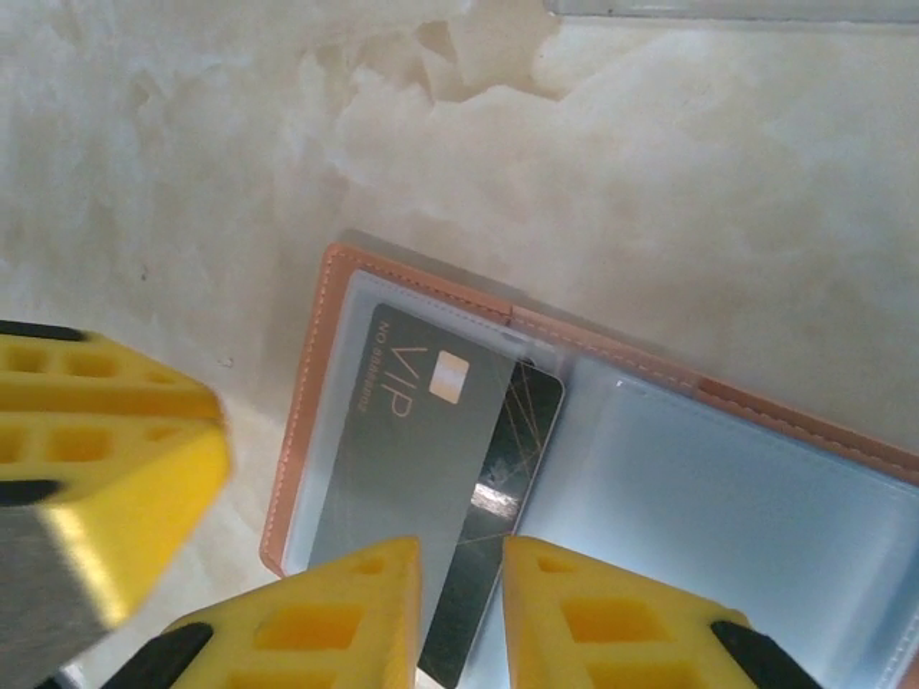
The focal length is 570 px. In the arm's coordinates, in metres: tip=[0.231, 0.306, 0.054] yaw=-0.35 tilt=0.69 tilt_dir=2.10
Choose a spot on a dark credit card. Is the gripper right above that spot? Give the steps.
Dark credit card: pixel (534, 394)
Going straight down, the gripper lands at: (548, 507)
Error right in the image ≈ -0.004 m
Error up in the image ≈ 0.024 m
Image right, in the arm's axes = (cos(yaw), sin(yaw)) = (cos(-0.35), sin(-0.35)) = (0.939, -0.343)
Image up, in the arm's axes = (-sin(yaw), cos(yaw)) = (0.343, 0.939)
Move = error right * image right + error up * image up = -0.004 * (0.939, -0.343) + 0.024 * (0.343, 0.939) = (0.004, 0.024) m
Goal = tip + move = (0.231, 0.306) + (0.004, 0.024) = (0.235, 0.330) m
Length of the move = sqrt(0.004^2 + 0.024^2) = 0.024 m
Lined up (within 0.02 m)? 0.024 >= 0.02, so no
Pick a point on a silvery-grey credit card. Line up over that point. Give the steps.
Silvery-grey credit card: pixel (428, 386)
Going straight down, the gripper lands at: (548, 507)
Error right in the image ≈ -0.032 m
Error up in the image ≈ 0.024 m
Image right, in the arm's axes = (cos(yaw), sin(yaw)) = (cos(-0.35), sin(-0.35)) = (0.939, -0.343)
Image up, in the arm's axes = (-sin(yaw), cos(yaw)) = (0.343, 0.939)
Move = error right * image right + error up * image up = -0.032 * (0.939, -0.343) + 0.024 * (0.343, 0.939) = (-0.022, 0.034) m
Goal = tip + move = (0.231, 0.306) + (-0.022, 0.034) = (0.209, 0.340) m
Length of the move = sqrt((-0.022)^2 + 0.034^2) = 0.040 m
Lined up before moving (within 0.02 m)? 0.040 >= 0.02, so no
